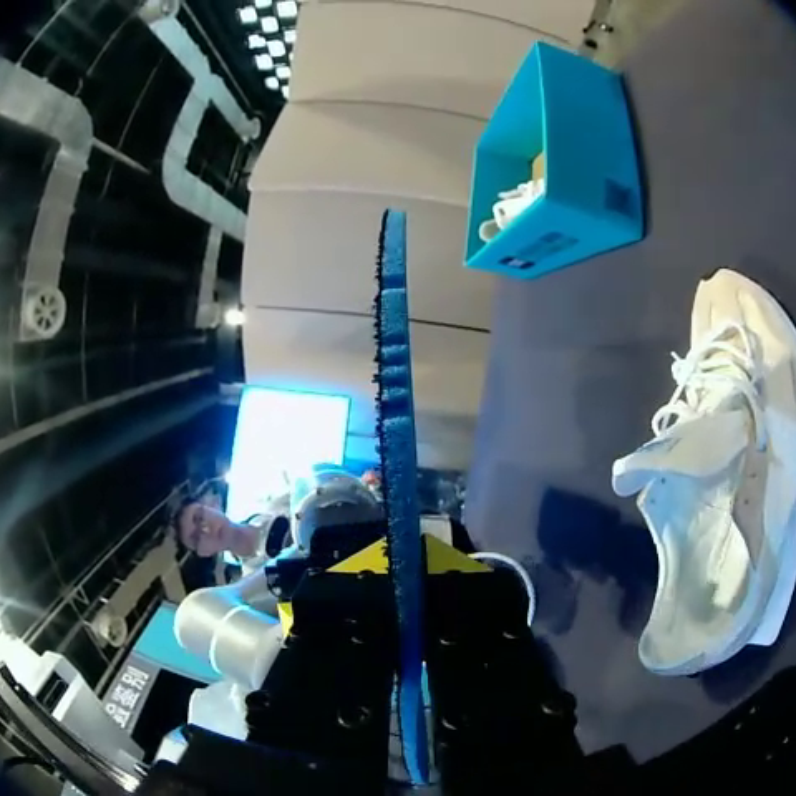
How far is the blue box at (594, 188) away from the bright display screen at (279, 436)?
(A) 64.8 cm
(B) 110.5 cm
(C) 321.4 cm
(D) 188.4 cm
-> (D) 188.4 cm
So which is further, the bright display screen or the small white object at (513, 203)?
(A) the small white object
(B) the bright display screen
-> (B) the bright display screen
